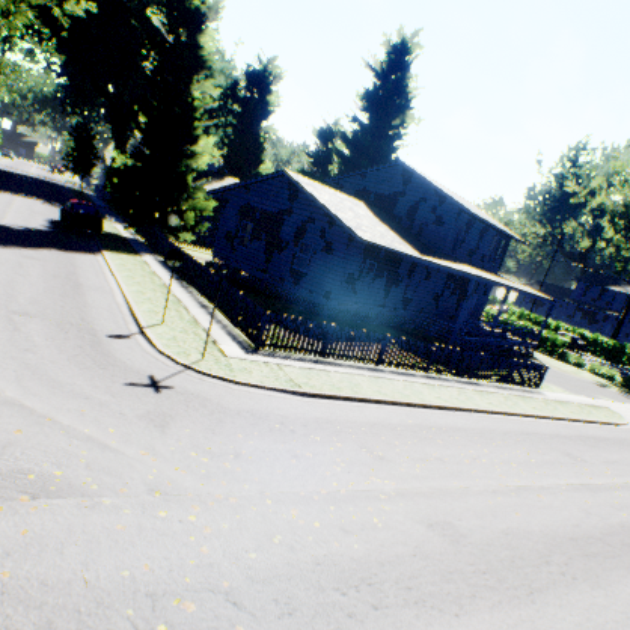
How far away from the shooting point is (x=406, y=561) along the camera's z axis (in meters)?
6.71

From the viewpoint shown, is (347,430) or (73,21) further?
(73,21)

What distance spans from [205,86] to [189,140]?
3.59m

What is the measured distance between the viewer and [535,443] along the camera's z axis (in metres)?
14.4

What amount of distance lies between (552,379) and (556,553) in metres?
22.5

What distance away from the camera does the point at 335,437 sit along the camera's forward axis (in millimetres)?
10501

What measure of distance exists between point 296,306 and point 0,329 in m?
16.7

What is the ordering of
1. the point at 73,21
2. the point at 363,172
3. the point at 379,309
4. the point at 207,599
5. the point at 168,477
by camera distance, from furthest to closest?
the point at 73,21, the point at 363,172, the point at 379,309, the point at 168,477, the point at 207,599

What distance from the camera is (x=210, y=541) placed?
5.98m

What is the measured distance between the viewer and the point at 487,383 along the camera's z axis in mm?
20890

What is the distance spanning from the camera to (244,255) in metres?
29.6

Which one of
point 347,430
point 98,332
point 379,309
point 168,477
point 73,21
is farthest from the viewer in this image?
point 73,21

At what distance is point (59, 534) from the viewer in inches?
213

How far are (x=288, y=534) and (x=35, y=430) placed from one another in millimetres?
4280

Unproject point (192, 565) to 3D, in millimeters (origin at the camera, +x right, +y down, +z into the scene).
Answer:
(-1472, 3018, 5473)

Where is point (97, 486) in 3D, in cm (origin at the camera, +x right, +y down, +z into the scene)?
(-301, 239, 647)

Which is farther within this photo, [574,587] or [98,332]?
[98,332]

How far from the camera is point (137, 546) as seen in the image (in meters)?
5.55

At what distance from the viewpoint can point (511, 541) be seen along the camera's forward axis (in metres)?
8.13

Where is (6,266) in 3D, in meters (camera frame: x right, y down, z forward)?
(-10.56, -1.57, 17.05)

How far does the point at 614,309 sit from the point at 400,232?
56840mm

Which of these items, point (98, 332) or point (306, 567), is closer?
point (306, 567)

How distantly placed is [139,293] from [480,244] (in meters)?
25.7
